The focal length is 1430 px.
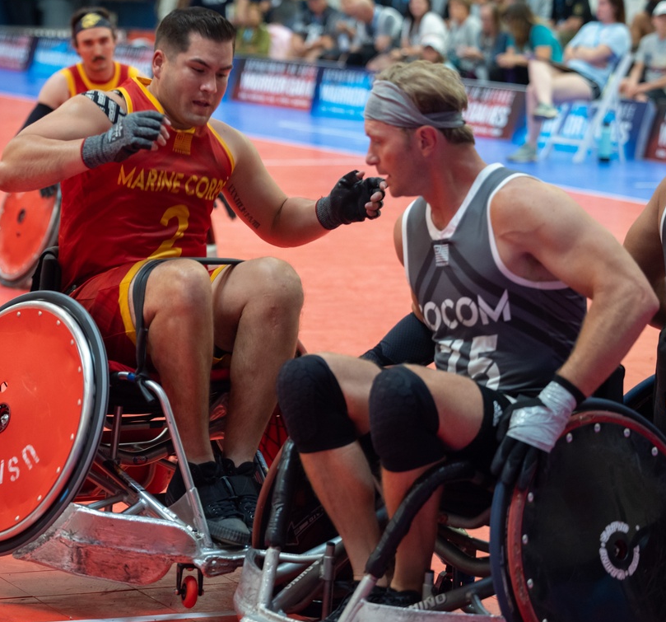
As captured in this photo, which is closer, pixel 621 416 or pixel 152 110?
pixel 621 416

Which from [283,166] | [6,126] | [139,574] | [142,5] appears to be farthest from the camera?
[142,5]

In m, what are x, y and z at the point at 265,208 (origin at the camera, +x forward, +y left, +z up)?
(4.78, 0.23, 0.34)

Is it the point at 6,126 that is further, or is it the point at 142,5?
the point at 142,5

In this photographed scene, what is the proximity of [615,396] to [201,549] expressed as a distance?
1.21 metres

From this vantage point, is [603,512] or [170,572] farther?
[170,572]

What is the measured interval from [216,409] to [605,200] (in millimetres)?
8511

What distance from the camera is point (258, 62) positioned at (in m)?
20.6

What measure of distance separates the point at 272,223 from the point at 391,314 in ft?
10.9

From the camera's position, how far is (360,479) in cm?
353

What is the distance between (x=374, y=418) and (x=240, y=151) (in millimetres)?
1650

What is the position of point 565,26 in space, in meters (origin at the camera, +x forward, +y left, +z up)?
(17.74, -2.88, 3.53)

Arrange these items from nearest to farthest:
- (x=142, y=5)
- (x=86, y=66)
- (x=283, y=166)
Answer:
1. (x=86, y=66)
2. (x=283, y=166)
3. (x=142, y=5)

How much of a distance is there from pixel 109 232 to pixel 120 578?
111 cm

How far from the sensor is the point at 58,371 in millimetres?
3984

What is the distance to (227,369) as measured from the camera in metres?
4.39

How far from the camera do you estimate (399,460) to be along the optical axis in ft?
10.8

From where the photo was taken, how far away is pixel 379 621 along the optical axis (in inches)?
130

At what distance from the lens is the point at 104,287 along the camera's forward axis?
4.34 meters

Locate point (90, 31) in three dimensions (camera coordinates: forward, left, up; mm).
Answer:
(7666, 1307, 1507)

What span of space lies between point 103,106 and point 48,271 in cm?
55

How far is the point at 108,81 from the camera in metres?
7.82

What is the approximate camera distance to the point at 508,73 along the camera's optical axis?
667 inches
